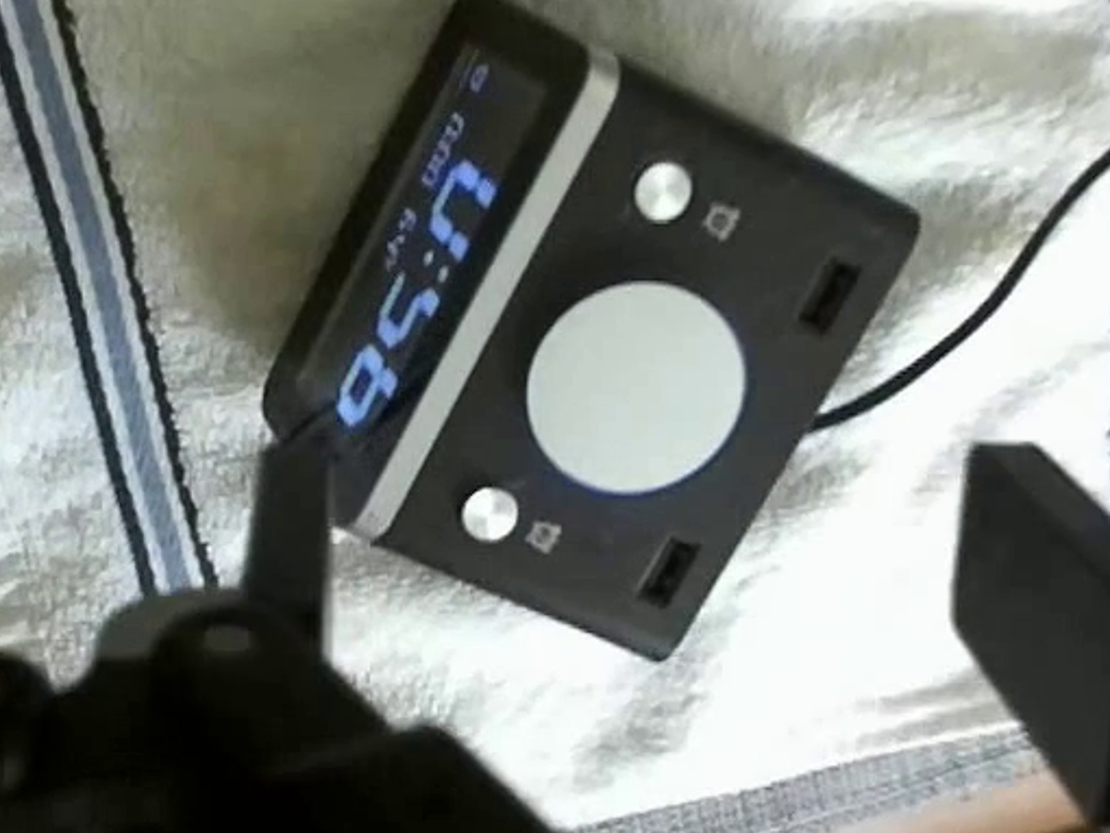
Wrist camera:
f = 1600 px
distance camera to the alarm clock at (636, 390): 0.278 meters
the alarm clock at (636, 390) aperture needed: 0.097 meters
